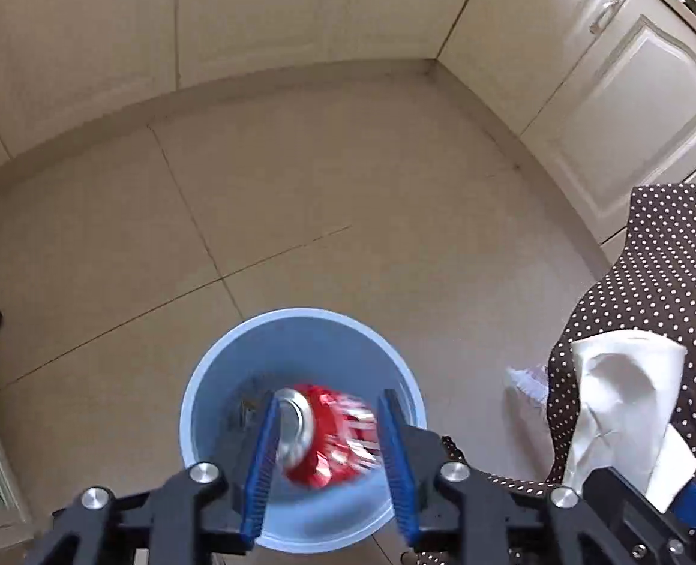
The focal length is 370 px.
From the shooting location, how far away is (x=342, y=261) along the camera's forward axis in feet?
2.372

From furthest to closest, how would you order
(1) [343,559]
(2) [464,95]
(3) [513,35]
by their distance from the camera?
1. (2) [464,95]
2. (3) [513,35]
3. (1) [343,559]

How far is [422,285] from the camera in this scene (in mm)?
751

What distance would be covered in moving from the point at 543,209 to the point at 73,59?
125.1 centimetres

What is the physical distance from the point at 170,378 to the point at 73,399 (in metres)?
0.185

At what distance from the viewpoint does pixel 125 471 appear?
0.447m

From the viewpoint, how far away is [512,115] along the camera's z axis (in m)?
0.988

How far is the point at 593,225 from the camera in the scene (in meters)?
0.910

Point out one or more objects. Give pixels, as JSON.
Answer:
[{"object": "blue bin", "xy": [215, 389]}]

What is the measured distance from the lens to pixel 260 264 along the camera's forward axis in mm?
672

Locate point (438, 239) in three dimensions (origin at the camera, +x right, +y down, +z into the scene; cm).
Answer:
(20.6, -9.8, 81.9)

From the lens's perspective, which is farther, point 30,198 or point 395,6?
point 395,6

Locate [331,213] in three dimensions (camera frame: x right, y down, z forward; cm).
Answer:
(-3.4, -14.5, 76.6)

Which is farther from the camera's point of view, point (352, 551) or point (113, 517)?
point (352, 551)

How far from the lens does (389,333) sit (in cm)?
68.3

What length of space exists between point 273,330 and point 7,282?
0.608 m

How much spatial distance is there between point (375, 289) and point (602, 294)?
45.6cm

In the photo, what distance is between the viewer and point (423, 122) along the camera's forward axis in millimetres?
1004
